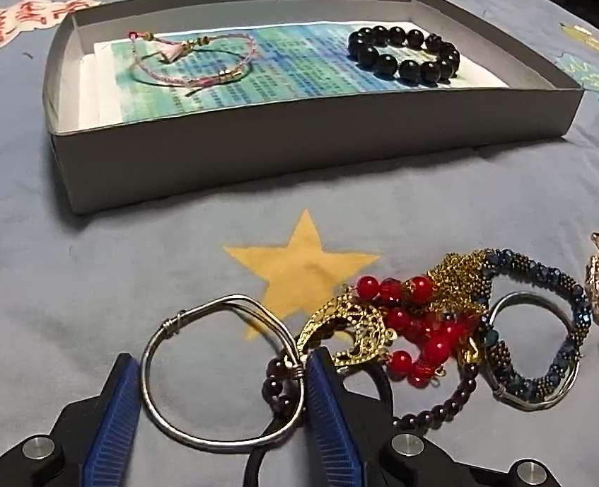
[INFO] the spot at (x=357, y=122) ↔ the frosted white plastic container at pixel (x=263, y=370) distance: no frosted white plastic container visible
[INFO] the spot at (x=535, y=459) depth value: 4.8 inches
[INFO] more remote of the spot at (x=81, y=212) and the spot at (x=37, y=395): the spot at (x=81, y=212)
